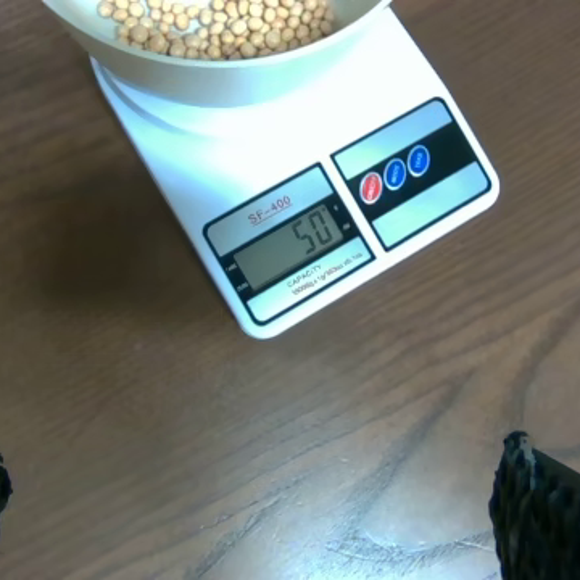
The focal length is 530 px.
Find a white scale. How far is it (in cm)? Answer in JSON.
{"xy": [319, 179], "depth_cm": 25.6}
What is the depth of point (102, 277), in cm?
26.3
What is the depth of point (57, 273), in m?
0.262
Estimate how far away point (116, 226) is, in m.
0.268
